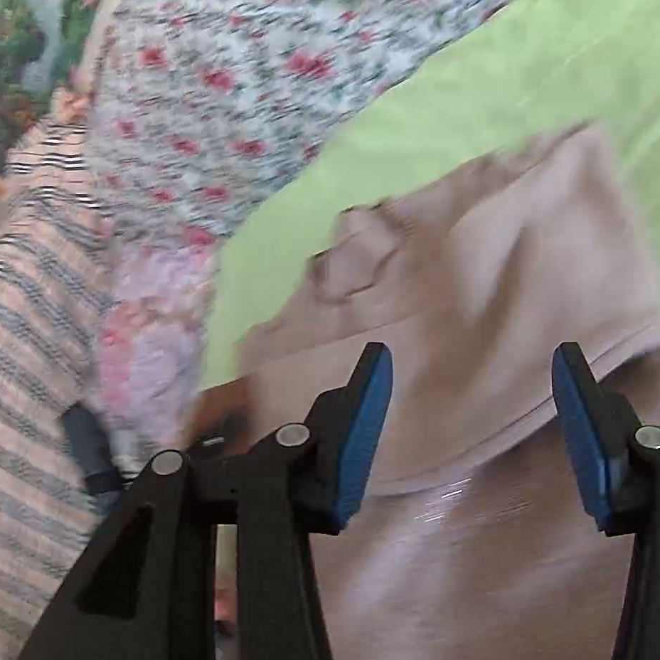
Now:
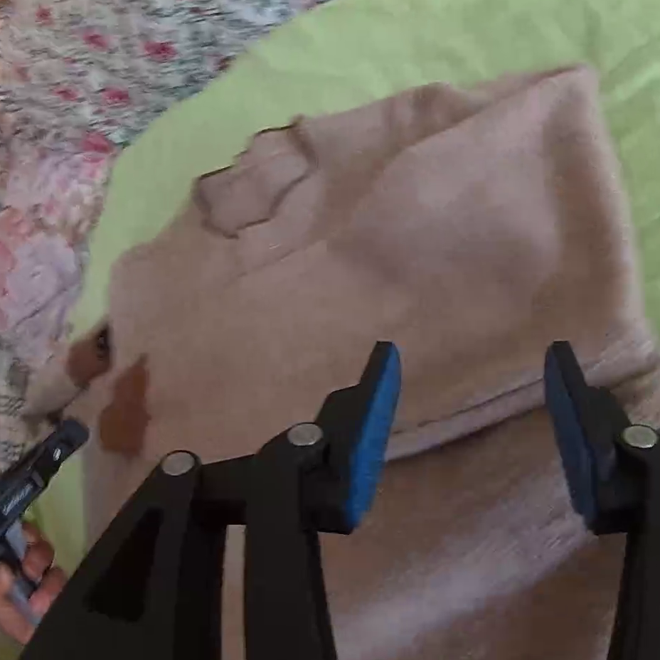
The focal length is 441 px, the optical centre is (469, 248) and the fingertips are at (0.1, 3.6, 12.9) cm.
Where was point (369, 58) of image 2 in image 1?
[449, 128]
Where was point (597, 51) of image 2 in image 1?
[637, 89]
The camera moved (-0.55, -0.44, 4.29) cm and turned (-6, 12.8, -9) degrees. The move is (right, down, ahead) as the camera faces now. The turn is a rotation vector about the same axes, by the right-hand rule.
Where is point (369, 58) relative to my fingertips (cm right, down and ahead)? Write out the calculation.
Same point in image 1: (449, 128)
Lens distortion: too large to triangulate
Depth by eye ~ 30.8 cm
Right of the camera ~ -7.7 cm
Down from the camera ~ -14.5 cm
Offset = (right, down, depth) - fingertips = (-7.7, -14.5, 30.8) - (0.1, 3.6, 12.9) = (-7.8, -18.1, 17.9) cm
Between the fingers? no
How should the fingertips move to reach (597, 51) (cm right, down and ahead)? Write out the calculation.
Same point in image 1: (637, 89)
Lens distortion: too large to triangulate
Depth by eye ~ 22.0 cm
Right of the camera ~ 7.1 cm
Down from the camera ~ -11.0 cm
Offset = (right, down, depth) - fingertips = (7.1, -11.0, 22.0) - (0.1, 3.6, 12.9) = (7.0, -14.6, 9.1) cm
Between the fingers? no
